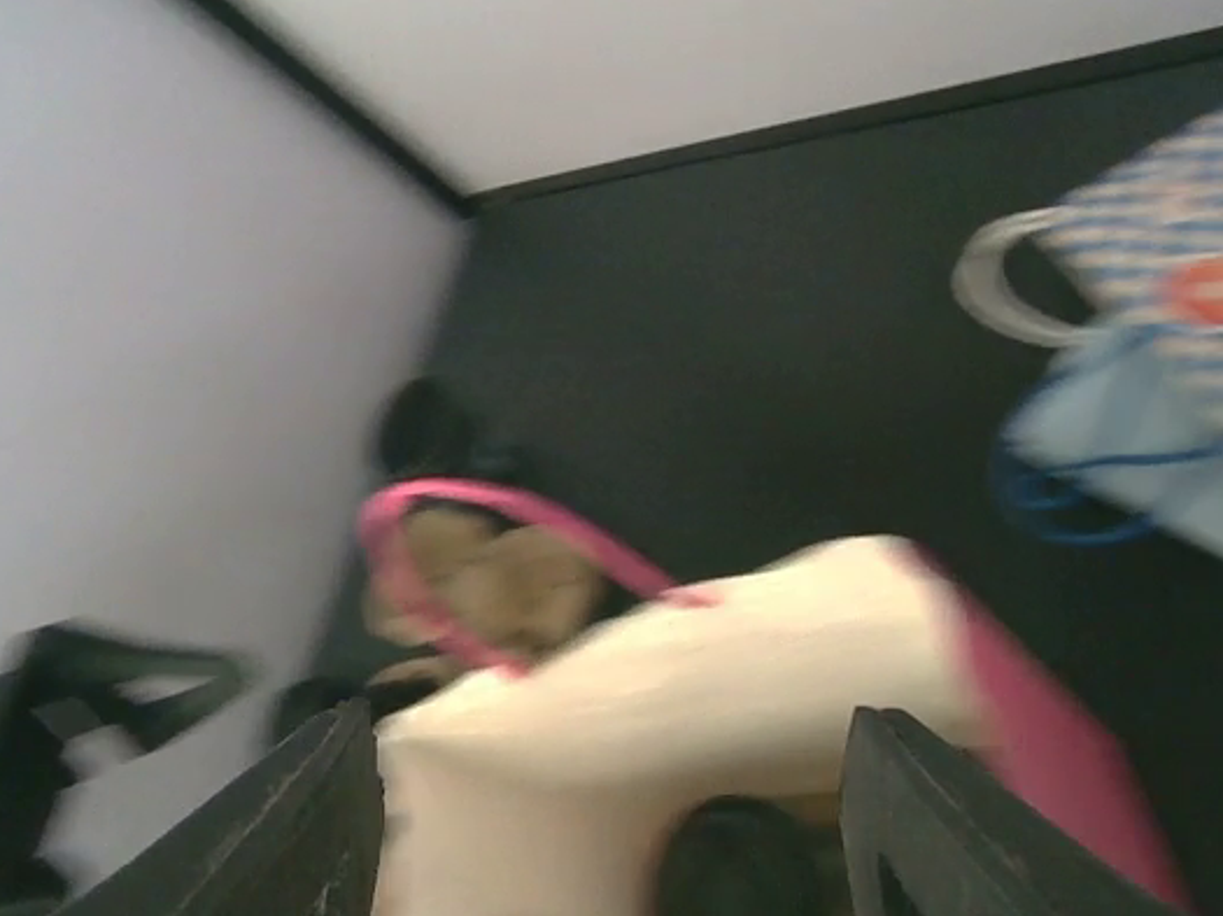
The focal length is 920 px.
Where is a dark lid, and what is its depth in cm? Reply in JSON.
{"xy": [746, 891], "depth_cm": 39.3}
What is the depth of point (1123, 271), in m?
0.473
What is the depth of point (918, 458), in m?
0.542
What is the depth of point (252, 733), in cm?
87.1
